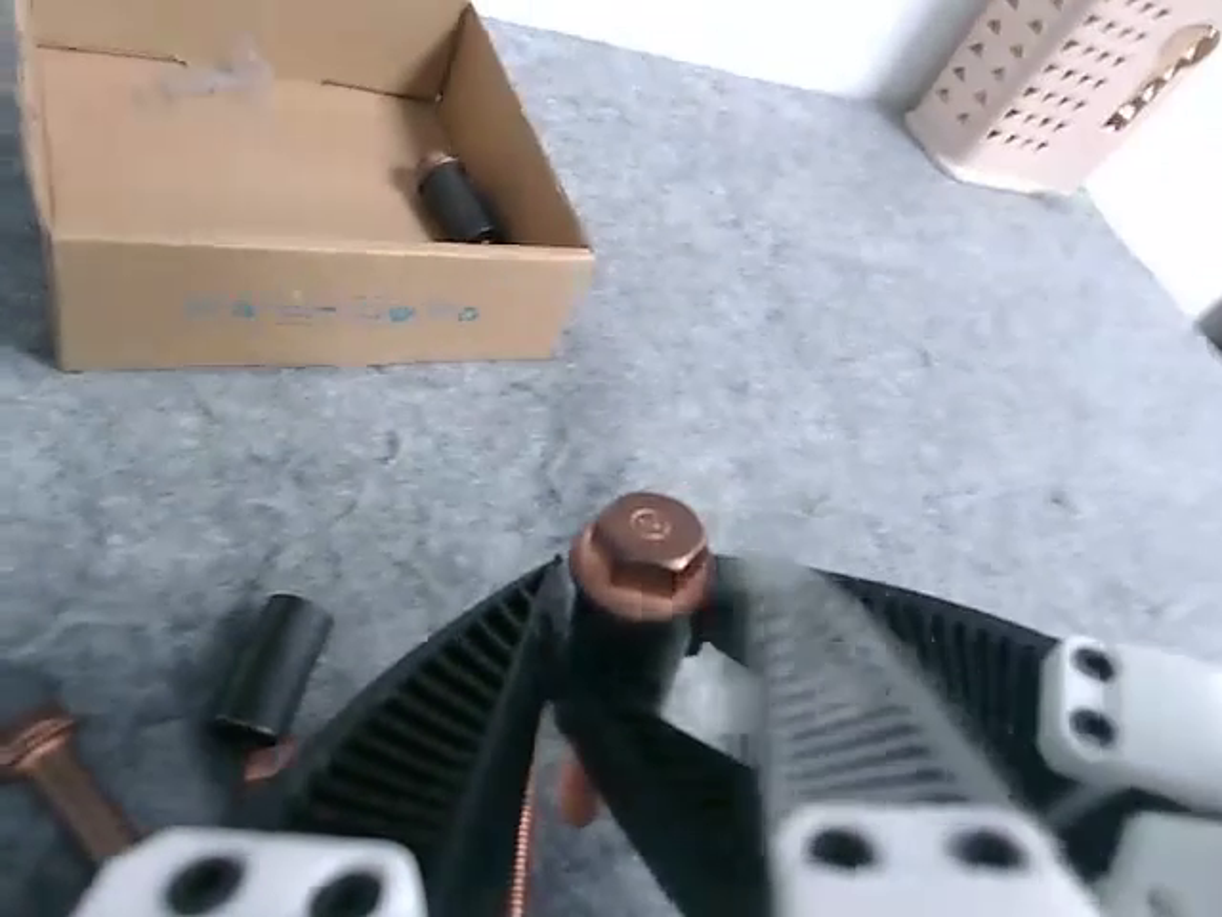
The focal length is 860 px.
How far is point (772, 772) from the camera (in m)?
0.082
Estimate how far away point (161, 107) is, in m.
0.305
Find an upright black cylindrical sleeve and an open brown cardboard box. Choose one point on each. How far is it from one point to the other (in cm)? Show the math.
Upright black cylindrical sleeve: at (615, 661), depth: about 11.6 cm
Open brown cardboard box: at (287, 318), depth: about 24.7 cm
Offset in the image plane: about 11.5 cm
Depth offset = 24.7 - 11.6 = 13.1 cm
Straight-line distance = sqrt(offset in the image plane^2 + depth offset^2) = sqrt(11.5^2 + 13.1^2) = 17.4 cm
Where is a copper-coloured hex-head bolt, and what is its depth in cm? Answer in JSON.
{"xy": [644, 551], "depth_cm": 11.1}
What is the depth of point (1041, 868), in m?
0.069
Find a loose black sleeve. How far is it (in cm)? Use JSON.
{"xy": [268, 665], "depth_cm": 20.1}
